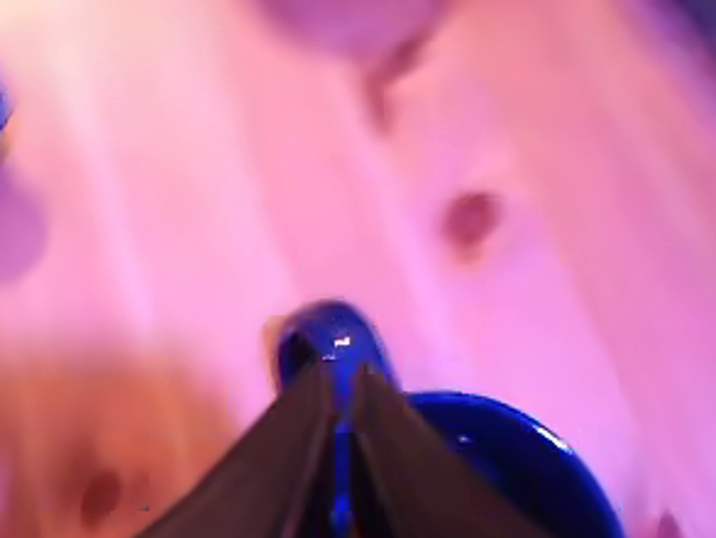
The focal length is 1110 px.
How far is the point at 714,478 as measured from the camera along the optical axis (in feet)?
1.277

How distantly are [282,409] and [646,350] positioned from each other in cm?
30.5

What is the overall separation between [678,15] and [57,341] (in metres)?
0.277

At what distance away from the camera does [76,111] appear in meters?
0.391

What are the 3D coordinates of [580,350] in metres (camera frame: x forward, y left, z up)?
(0.397, -0.078, -0.028)

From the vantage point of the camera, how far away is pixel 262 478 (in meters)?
0.101

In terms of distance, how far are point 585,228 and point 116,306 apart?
0.173 m

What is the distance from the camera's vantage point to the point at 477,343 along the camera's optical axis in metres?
0.390

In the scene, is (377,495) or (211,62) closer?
(377,495)

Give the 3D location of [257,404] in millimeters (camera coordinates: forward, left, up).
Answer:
(363, 32, -43)

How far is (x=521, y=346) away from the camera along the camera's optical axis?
393mm

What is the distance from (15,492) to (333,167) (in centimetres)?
15.4

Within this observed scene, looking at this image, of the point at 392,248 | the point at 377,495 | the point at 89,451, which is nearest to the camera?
the point at 377,495

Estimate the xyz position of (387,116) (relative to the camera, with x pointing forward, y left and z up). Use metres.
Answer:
(0.416, -0.011, 0.058)

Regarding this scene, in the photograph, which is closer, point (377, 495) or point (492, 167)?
point (377, 495)

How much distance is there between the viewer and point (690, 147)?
0.436 m

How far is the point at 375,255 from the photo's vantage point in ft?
1.291

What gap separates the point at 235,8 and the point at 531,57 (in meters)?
0.119

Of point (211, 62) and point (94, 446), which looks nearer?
point (94, 446)

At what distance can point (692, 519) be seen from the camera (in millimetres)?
380

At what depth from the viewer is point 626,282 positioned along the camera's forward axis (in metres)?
0.411

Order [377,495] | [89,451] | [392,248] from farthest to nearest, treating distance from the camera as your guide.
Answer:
[392,248] > [89,451] > [377,495]

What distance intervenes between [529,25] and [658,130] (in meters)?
0.066
